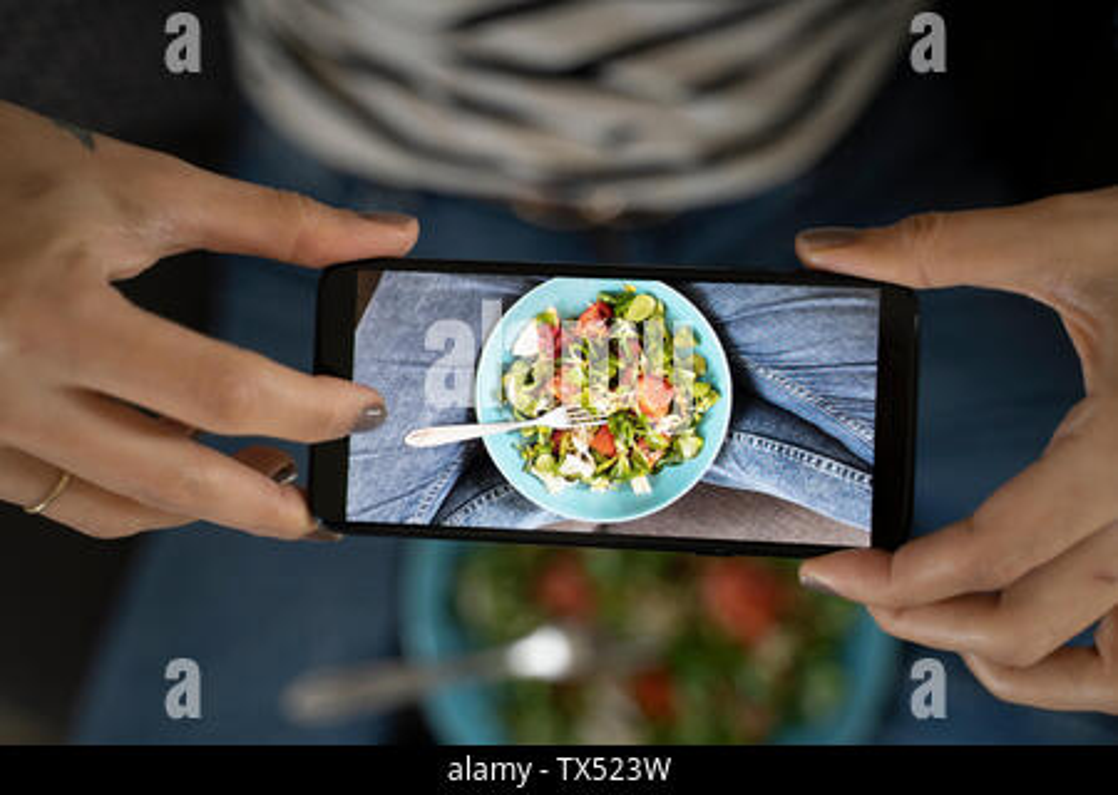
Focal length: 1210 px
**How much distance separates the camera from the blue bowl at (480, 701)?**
0.476m.

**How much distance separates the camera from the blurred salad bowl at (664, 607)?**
0.502m.

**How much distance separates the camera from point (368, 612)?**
0.499m.

